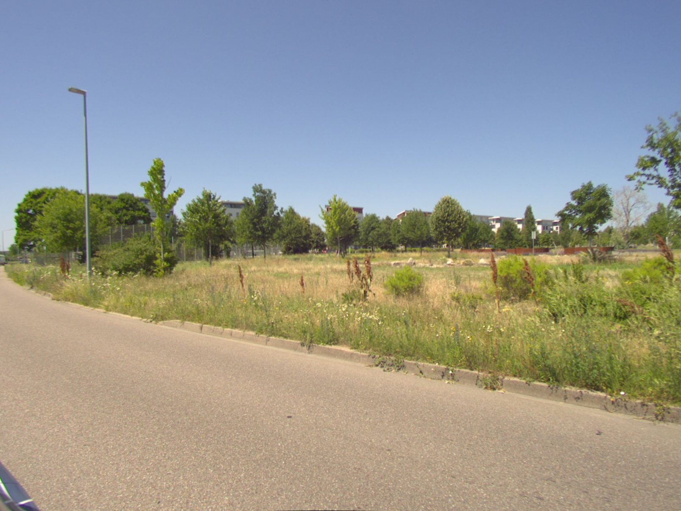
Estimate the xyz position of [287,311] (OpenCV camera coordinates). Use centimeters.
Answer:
(-112, 116, 894)

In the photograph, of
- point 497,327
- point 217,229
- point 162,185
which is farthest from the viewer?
point 217,229

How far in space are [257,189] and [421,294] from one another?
44.7 meters

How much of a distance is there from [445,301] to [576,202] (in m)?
25.7

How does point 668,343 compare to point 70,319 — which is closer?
point 668,343

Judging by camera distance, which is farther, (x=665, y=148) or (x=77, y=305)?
(x=665, y=148)

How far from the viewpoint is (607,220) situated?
30.9 metres

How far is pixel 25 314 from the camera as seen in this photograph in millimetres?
12021

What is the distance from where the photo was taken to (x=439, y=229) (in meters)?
55.2

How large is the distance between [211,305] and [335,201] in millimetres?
35807

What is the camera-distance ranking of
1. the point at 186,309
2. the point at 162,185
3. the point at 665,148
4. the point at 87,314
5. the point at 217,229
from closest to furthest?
1. the point at 186,309
2. the point at 87,314
3. the point at 665,148
4. the point at 162,185
5. the point at 217,229

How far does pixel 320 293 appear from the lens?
11407mm

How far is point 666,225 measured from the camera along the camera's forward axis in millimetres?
54451

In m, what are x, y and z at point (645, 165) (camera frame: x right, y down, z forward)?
(10.92, -3.15, 15.62)

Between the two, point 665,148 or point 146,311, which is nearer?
point 146,311

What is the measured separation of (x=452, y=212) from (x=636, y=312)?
47.7m

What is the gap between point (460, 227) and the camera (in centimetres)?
5237

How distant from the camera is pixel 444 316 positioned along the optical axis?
24.0 feet

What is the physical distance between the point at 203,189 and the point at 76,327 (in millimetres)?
18772

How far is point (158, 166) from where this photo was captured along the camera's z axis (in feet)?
58.9

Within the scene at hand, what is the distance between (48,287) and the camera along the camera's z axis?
17.7 m

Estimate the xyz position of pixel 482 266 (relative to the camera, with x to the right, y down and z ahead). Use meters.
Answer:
(9.95, 0.75, 30.15)

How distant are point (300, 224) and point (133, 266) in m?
57.5
